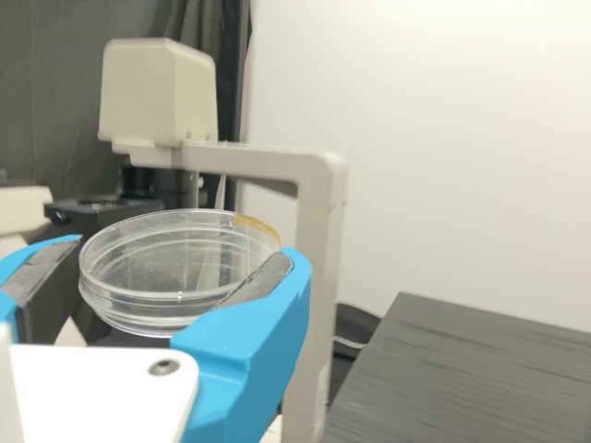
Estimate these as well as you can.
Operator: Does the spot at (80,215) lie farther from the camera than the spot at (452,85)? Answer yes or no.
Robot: no
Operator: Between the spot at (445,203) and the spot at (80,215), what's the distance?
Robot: approx. 76.7 centimeters
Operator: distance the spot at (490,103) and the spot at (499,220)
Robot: approx. 22.9 centimeters
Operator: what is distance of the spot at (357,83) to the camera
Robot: approx. 91.3 centimeters
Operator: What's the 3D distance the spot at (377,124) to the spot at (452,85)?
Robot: approx. 16.4 centimeters
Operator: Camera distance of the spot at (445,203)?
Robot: approx. 87.2 centimeters
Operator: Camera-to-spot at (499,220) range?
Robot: approx. 83.6 centimeters
